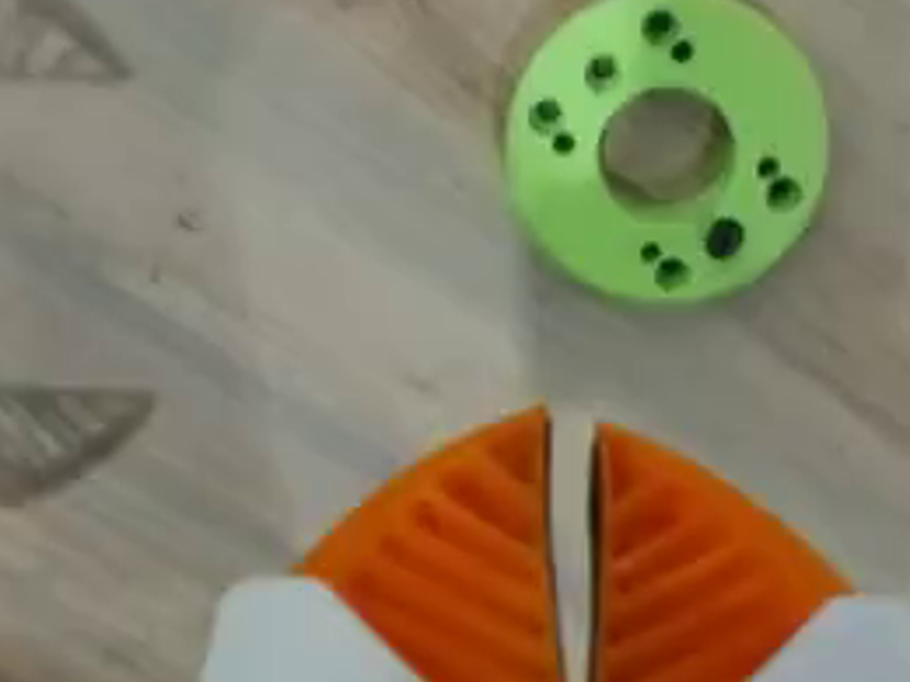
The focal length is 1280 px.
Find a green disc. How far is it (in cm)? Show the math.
Location: (680, 36)
Endpoints: (554, 33), (779, 258)
Size in the image = sqrt((779 - 554)^2 + (258 - 33)^2) = 318 px
Actual size: about 8.7 cm
Distance from the camera = focal length * actual size / size in the image = 1280 * 8.7 / 318 = 35.0 cm
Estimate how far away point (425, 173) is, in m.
0.373
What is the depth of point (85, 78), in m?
0.365
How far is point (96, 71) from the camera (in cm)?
36.4
